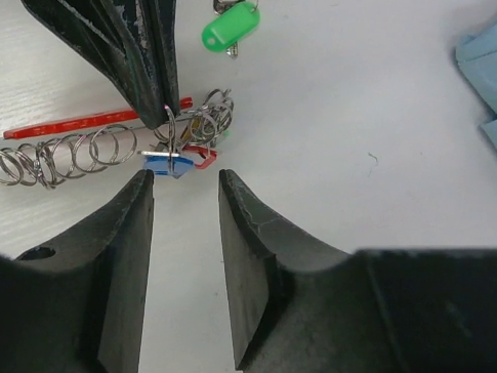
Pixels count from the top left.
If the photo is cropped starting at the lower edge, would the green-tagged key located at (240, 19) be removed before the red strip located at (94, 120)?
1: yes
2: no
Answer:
2
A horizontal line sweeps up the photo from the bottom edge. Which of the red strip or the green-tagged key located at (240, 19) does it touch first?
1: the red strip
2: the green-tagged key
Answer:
1
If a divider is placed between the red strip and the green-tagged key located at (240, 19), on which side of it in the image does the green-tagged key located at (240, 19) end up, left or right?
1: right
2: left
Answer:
1
